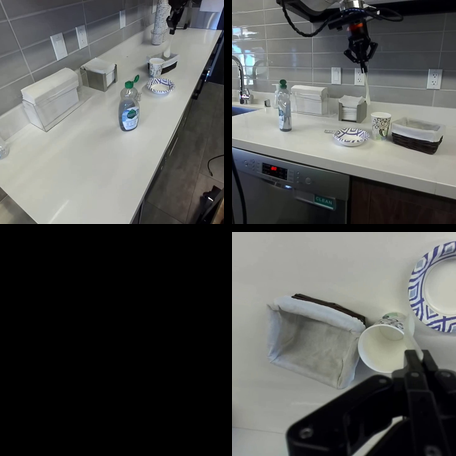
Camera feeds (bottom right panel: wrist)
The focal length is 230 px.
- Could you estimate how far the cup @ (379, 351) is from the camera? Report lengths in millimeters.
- About 401 mm from the camera.
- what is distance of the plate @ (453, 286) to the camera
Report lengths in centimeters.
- About 38.3 cm.
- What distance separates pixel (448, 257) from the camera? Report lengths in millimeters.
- Its depth is about 363 mm.
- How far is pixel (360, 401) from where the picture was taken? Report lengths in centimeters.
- Somewhere near 10.6 cm.
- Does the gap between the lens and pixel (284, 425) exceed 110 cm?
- No.
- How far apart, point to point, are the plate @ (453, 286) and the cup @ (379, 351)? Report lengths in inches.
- Looks like 6.9 in.
